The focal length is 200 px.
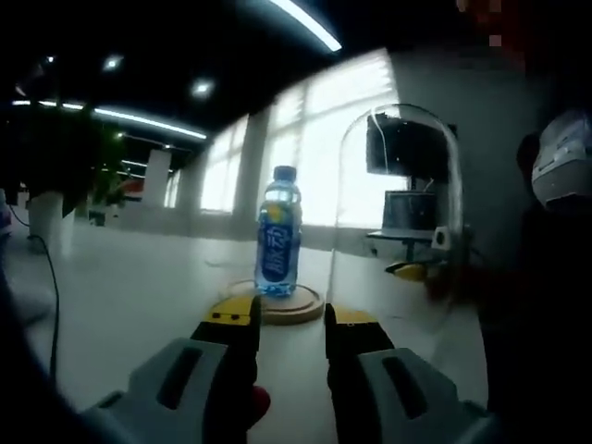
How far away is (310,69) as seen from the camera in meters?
2.06

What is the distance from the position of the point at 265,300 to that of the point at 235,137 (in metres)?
3.37

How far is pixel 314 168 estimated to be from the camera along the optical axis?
1.85m

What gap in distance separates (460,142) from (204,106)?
3.58m

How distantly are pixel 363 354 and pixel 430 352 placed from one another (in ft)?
0.62

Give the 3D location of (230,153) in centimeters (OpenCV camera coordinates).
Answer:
(-123.2, -110.4, 309.9)

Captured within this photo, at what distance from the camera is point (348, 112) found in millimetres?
1631

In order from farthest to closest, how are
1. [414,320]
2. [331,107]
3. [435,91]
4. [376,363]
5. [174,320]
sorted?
[331,107] → [435,91] → [414,320] → [174,320] → [376,363]

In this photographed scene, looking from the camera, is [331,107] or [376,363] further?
[331,107]

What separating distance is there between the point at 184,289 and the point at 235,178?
276.5 centimetres

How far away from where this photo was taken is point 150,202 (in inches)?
143.10

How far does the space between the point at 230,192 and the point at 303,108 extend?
166.6cm

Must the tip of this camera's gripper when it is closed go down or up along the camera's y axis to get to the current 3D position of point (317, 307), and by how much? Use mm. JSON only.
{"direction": "down", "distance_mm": 87}

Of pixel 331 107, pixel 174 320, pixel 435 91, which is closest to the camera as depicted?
pixel 174 320

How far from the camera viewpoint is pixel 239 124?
308.7cm

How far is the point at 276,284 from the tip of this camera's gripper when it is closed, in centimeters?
18.8

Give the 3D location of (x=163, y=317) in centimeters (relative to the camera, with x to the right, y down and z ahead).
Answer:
(-18.5, 13.3, 18.6)

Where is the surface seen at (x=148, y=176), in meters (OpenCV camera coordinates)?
(-3.695, -0.985, 3.570)

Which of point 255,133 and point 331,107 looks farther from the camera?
point 255,133

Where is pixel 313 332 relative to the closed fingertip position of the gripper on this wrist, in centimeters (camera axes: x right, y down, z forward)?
(1.7, 10.3, 10.5)

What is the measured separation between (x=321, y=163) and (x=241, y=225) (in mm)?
1406

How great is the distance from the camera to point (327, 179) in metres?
1.74

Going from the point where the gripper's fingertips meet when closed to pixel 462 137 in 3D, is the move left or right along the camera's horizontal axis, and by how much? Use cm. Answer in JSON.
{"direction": "right", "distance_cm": 107.8}

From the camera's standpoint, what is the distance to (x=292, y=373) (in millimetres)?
141

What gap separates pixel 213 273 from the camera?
18.66 inches

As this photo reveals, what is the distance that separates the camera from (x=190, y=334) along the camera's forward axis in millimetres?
172
